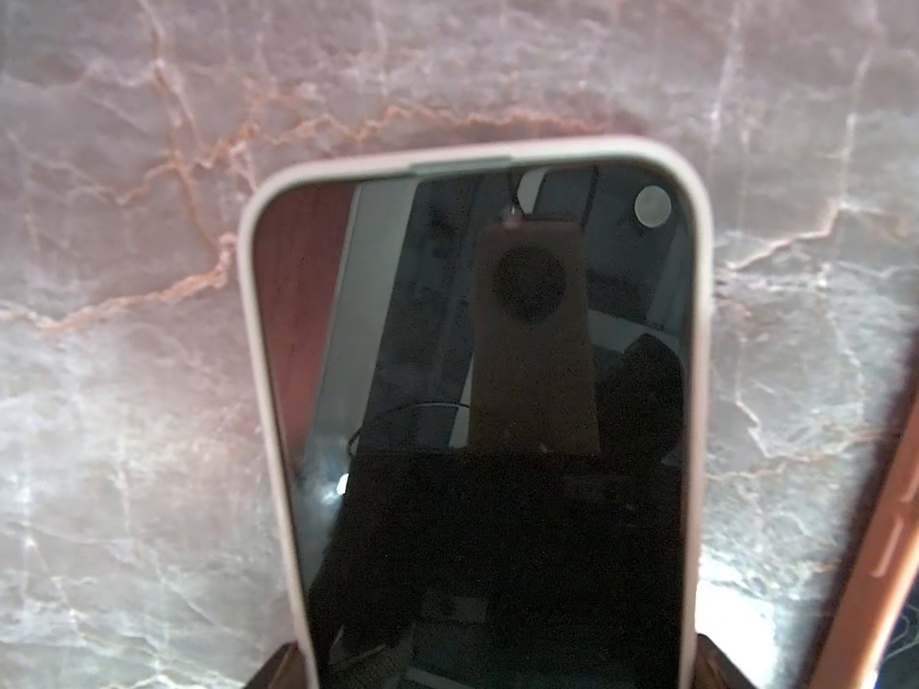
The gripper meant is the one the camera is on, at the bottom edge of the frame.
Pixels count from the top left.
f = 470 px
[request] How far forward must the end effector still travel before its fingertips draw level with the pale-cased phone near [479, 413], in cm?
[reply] 0.9 cm more.
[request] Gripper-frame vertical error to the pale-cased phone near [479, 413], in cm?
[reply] It's 4.8 cm up in the gripper's frame.
